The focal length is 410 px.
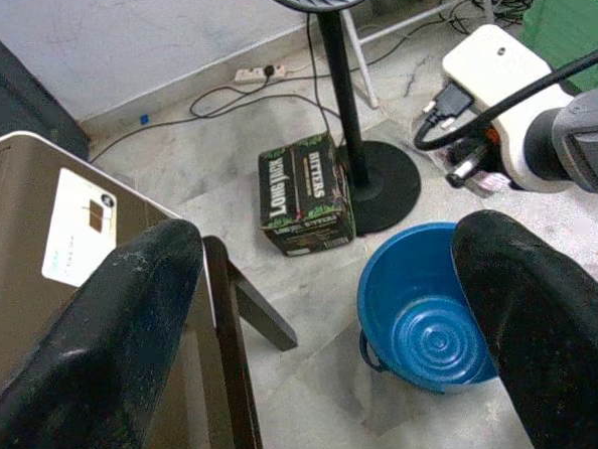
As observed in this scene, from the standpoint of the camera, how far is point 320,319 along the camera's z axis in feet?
2.980

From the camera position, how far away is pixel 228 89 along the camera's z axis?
1.391 metres

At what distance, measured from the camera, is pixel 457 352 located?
809 mm

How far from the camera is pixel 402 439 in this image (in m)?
0.764

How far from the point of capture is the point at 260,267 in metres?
1.002

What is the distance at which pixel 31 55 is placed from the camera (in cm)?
118.3

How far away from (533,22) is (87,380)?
1.266 meters

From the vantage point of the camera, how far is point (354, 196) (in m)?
1.025

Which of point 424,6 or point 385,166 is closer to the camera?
point 385,166

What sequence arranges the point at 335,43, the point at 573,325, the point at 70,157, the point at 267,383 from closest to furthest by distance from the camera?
the point at 573,325 → the point at 70,157 → the point at 335,43 → the point at 267,383

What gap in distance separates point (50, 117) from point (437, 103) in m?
1.311

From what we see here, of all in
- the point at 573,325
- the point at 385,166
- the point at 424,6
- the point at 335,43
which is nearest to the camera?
the point at 573,325

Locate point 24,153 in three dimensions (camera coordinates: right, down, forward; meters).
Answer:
(-0.195, -0.050, 0.288)

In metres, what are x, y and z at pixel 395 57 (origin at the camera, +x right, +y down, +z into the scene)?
(0.305, -0.531, 1.282)

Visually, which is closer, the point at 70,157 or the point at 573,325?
the point at 573,325

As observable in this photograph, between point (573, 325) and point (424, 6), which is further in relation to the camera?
point (424, 6)

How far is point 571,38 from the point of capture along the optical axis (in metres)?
0.931

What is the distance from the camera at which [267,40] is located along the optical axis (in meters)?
1.358

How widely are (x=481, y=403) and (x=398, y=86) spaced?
882 millimetres

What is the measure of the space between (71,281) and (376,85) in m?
1.144

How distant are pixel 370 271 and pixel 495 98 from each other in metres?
0.473

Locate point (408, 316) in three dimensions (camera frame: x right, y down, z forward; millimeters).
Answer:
(229, 193, 855)

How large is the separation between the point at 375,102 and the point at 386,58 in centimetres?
21.4
